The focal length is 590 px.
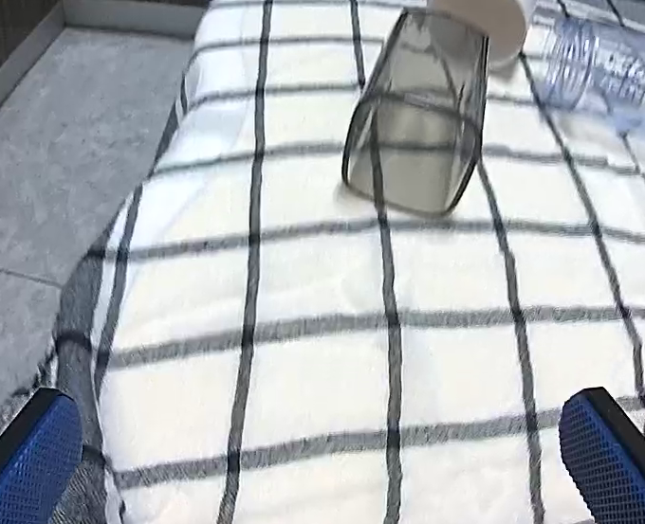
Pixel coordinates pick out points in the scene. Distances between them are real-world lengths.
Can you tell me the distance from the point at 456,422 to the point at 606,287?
114 mm

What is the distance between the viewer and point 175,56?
1.099 meters

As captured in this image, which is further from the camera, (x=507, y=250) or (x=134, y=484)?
(x=507, y=250)

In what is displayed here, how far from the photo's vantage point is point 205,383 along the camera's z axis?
0.219m

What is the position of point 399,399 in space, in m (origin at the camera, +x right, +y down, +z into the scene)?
(0.030, 0.054, 0.224)

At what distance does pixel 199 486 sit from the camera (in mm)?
195

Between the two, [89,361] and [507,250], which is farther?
[507,250]

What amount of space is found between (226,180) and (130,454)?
0.140 metres

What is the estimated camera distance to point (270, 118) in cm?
31.1

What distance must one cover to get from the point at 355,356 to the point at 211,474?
0.074 metres

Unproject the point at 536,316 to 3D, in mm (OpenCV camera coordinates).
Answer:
(98, 26, 254)

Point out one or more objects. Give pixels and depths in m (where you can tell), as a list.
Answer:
- clear bottle (635, 83)
- white cup (484, 2): 0.326 m
- cloth (327, 343): 0.235 m
- smoky square glass (416, 115)

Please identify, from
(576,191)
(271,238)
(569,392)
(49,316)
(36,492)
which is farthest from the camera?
(49,316)

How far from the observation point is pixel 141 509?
7.36 inches

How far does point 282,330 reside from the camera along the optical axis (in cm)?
23.6

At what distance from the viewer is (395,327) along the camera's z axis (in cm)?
24.3

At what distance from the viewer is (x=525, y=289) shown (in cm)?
26.3

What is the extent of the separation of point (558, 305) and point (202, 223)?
0.561 ft
